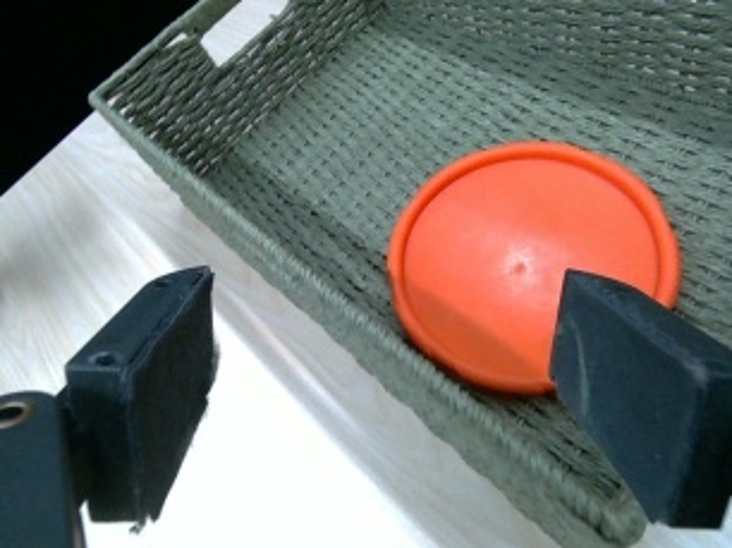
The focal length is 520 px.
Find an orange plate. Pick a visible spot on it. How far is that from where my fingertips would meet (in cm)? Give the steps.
Where the fingertips would meet: pixel (372, 291), depth ≈ 11.2 cm
Orange plate: pixel (534, 209), depth ≈ 29.3 cm
Forward = object depth − fingertip depth = 29.3 − 11.2 = 18.1 cm
Right of the fingertips ≈ 10.6 cm
Down from the fingertips ≈ -3.5 cm
Distance = √(forward² + right² + down²) = √(18.1² + 10.6² + (-3.5)²) = 21.3 cm
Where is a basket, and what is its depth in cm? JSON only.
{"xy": [407, 70], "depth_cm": 42.2}
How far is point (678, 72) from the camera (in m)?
0.312
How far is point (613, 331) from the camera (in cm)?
8.3
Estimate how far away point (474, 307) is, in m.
0.279
